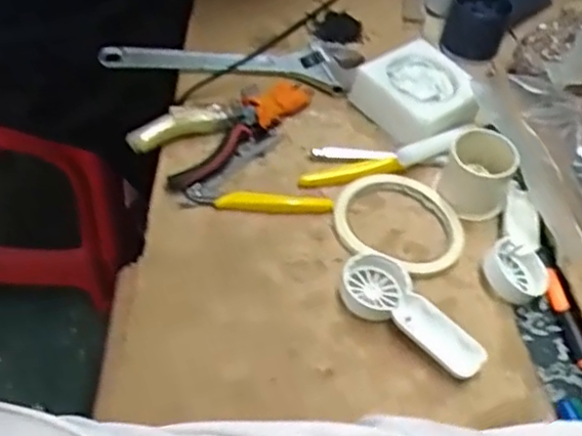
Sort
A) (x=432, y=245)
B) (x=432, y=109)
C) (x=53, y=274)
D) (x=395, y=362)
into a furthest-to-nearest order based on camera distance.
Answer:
(x=53, y=274)
(x=432, y=109)
(x=432, y=245)
(x=395, y=362)

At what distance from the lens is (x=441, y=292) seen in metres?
0.528

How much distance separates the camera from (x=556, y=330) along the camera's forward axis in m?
0.523

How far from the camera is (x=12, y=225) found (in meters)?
1.055

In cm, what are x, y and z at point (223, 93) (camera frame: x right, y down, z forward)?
(-5.8, -10.7, 61.5)

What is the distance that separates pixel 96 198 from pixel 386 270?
65.8cm

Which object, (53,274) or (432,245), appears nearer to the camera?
(432,245)

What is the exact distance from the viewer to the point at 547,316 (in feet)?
1.725

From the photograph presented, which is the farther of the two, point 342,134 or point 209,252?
point 342,134

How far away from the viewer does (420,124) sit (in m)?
0.590

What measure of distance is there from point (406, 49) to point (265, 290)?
0.258 metres

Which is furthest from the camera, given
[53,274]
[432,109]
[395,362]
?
[53,274]

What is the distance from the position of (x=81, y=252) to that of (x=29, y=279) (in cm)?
10.2

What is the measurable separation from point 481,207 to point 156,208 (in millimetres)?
257

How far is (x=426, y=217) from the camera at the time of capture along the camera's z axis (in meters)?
0.566

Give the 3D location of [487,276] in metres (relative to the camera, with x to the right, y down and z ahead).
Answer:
(0.145, 0.044, 0.532)

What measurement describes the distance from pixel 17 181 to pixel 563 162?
722 millimetres

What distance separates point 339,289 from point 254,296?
62 millimetres

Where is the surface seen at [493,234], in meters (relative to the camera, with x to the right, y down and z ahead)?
(0.157, 0.013, 0.557)

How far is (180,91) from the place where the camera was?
0.637 m

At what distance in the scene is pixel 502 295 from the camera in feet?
1.733

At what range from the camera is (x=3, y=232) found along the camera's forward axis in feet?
3.499

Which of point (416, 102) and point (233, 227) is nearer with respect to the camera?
point (233, 227)
